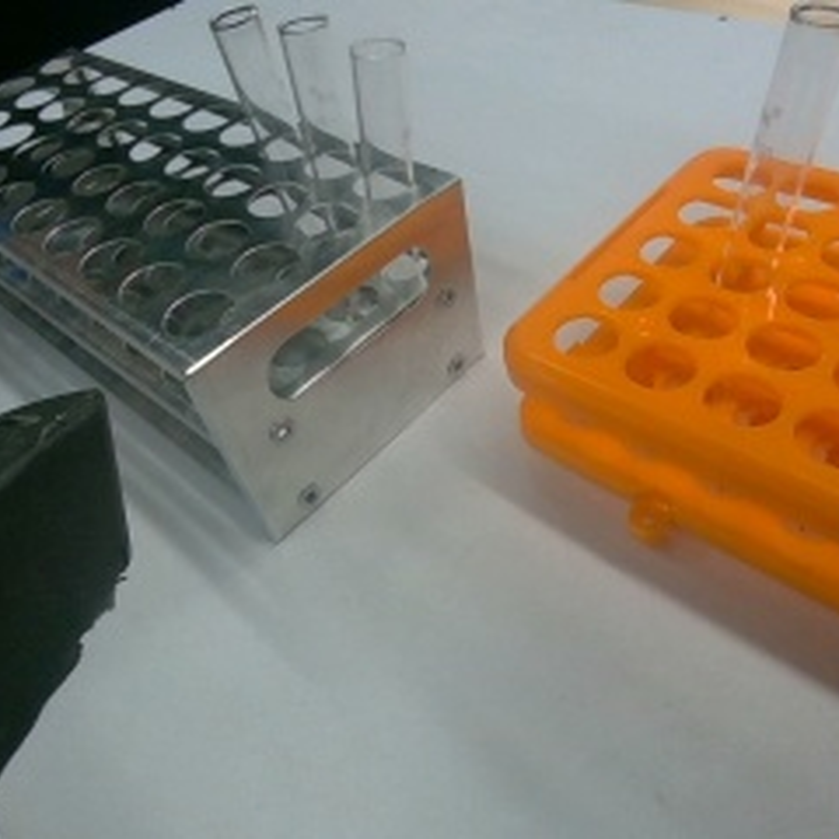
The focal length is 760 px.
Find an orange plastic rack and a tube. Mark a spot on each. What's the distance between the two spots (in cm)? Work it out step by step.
Orange plastic rack: pixel (714, 389), depth ≈ 19.0 cm
Tube: pixel (774, 145), depth ≈ 18.8 cm
Offset across the image ≈ 6.3 cm
Depth offset = 19.0 - 18.8 = 0.2 cm
Total distance = sqrt(offset across the image^2 + depth offset^2) = sqrt(6.3^2 + 0.2^2) = 6.3 cm
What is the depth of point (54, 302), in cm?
25.0
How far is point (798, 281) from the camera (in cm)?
21.0
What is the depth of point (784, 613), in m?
0.197
